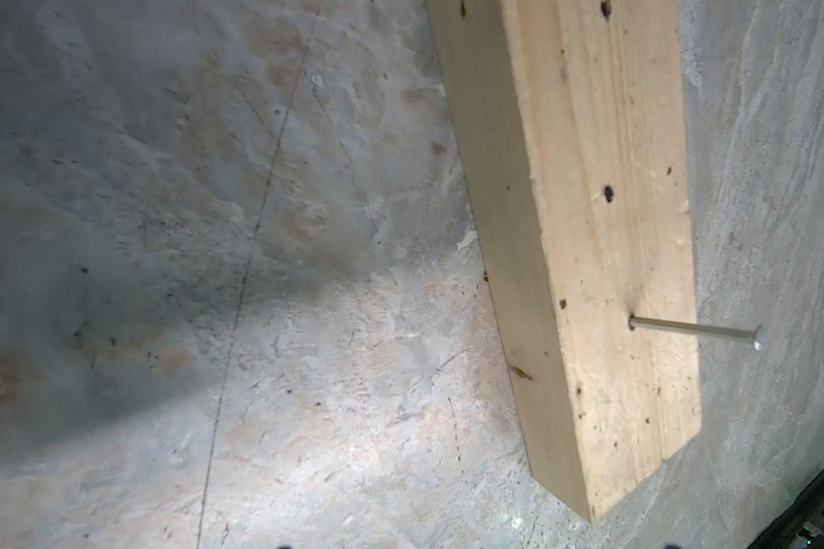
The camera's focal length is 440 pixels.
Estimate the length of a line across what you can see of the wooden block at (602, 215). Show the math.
Real span ≈ 8.6 cm
Edges: (475, 223), (689, 210)
Span in the image = √((689 - 475)² + (223 - 210)²) = 214 px
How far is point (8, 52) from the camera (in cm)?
9.8
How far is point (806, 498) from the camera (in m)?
0.410
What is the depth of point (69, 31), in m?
0.103
